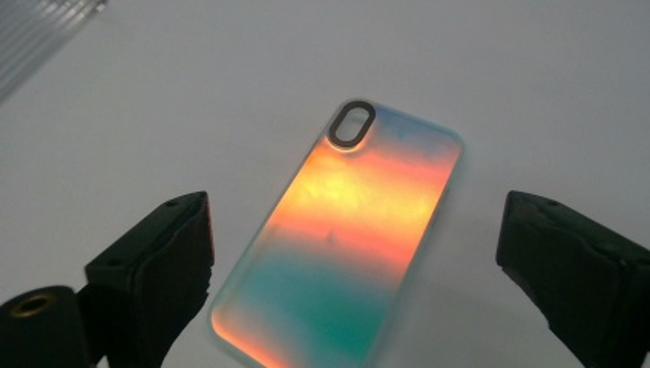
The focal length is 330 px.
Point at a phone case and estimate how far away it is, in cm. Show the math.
Position in the image: (305, 298)
Endpoints: (273, 210), (404, 273)
Size in the image = sqrt((404 - 273)^2 + (273 - 210)^2) = 145 px
Actual size ≈ 7.4 cm
Depth = focal length * actual size / size in the image = 330 * 7.4 / 145 = 16.8 cm
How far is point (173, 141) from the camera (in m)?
0.204
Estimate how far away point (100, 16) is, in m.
0.260
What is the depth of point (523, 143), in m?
0.181
